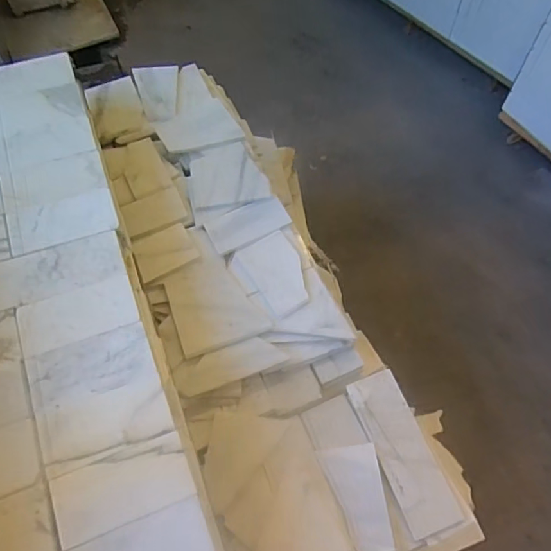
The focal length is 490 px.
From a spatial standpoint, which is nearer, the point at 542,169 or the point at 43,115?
the point at 43,115

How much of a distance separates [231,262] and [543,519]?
1.024m

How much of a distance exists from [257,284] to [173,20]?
1.651 m

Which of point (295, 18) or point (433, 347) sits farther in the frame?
point (295, 18)

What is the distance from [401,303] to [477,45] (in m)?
1.037

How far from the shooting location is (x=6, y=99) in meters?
0.815

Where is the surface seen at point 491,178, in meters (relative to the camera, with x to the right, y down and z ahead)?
(0.699, -0.315, 1.587)

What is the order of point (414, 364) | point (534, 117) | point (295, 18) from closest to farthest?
point (414, 364) < point (534, 117) < point (295, 18)

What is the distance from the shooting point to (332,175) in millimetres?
1667

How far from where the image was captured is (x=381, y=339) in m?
1.389

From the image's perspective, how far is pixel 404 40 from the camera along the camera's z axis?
201.5 cm

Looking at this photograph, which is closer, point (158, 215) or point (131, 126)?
point (158, 215)

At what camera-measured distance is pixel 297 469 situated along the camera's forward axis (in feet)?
2.229

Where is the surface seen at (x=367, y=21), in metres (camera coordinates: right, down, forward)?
(0.371, -1.030, 1.990)

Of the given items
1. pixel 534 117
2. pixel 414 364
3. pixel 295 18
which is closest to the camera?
pixel 414 364

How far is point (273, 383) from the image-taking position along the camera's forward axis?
0.780 meters

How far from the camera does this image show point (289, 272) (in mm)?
815

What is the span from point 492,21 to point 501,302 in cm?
96.5

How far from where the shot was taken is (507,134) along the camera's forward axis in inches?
68.29

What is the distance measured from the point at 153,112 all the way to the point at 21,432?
0.649 metres

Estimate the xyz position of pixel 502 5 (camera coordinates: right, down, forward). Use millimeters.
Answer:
(734, -873, 1586)

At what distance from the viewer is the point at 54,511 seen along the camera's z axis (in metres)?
0.541

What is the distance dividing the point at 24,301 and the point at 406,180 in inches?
51.49
